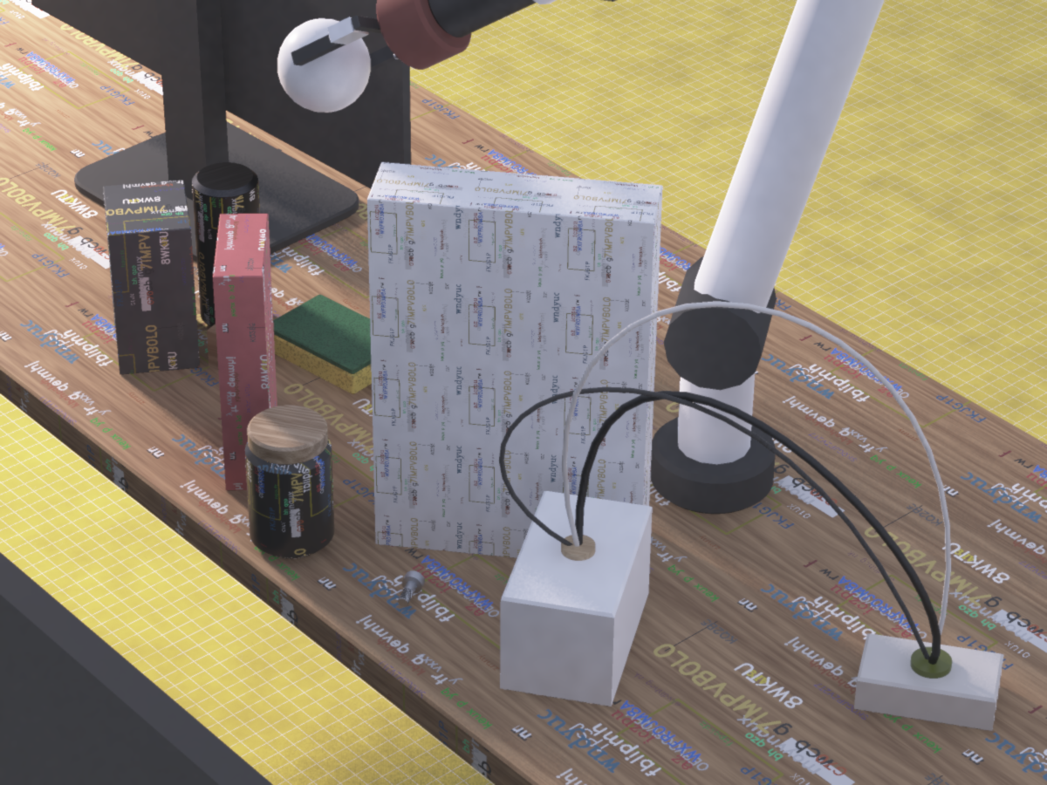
Along the viewing direction, how far away is the spot at column 242, row 256?

About 6.9 feet.

What distance is the box at column 242, row 333 from the camera at?

About 6.9 feet.

Taking depth into account, what's the distance between the sponge at column 326, row 342 and the monitor at column 244, row 82?

About 0.9 feet.

The monitor at column 244, row 82 — depth?

About 8.0 feet.

Estimate the true distance between the box at column 242, row 333 and the spot at column 242, row 256.

About 0.2 feet.

